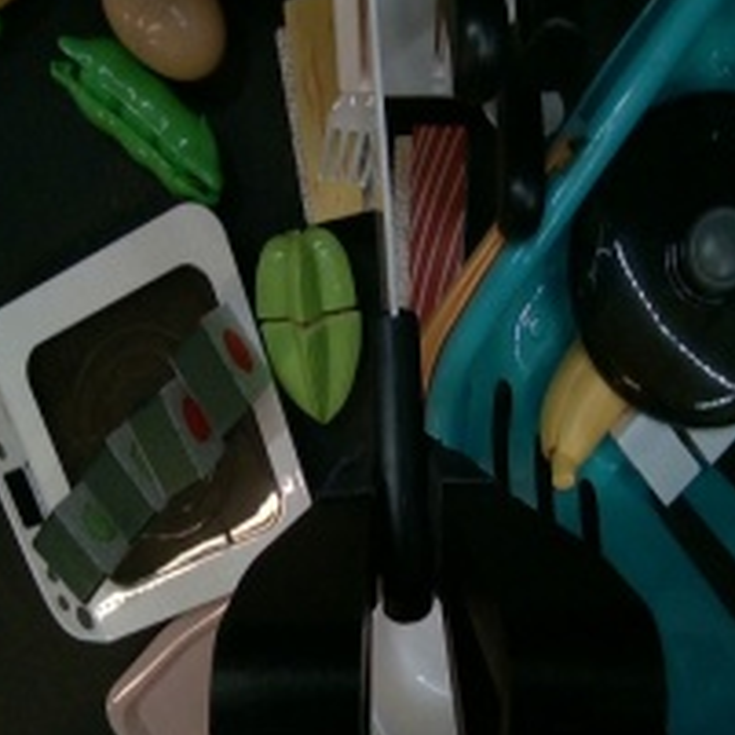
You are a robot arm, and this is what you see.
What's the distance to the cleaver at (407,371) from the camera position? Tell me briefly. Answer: About 12.4 cm.
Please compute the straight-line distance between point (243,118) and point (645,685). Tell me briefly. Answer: Around 27.6 cm, point to point.
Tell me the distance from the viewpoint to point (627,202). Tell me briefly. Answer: The camera is 26.5 cm from point (627,202).
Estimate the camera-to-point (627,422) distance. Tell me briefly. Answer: I'd estimate 28.0 cm.
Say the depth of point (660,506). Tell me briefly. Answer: 29.7 cm or so.
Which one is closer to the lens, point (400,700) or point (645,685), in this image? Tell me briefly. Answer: Going with point (645,685).
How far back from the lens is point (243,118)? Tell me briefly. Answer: Approximately 29.6 cm.
